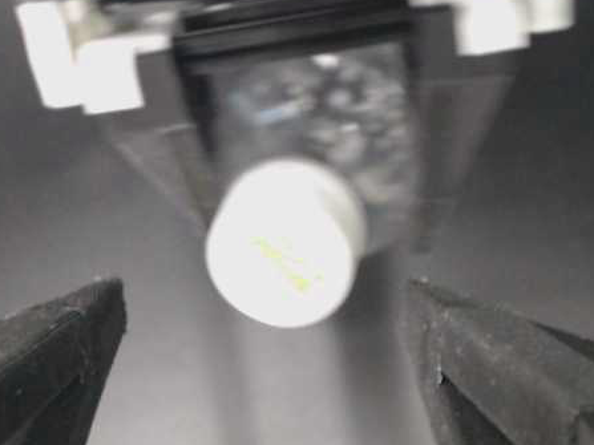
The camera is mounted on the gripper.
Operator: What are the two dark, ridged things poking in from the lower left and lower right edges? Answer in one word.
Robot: Fingers
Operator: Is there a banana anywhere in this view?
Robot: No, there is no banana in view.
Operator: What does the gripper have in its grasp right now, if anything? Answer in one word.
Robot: Nothing
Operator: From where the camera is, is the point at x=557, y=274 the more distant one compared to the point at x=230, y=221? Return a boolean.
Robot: True
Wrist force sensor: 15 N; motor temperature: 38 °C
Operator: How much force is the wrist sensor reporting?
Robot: The wrist sensor is reporting 15 N.
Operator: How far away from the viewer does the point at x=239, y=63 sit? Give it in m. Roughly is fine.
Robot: 0.25 metres.
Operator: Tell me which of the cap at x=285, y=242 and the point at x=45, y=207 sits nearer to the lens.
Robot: The cap at x=285, y=242.
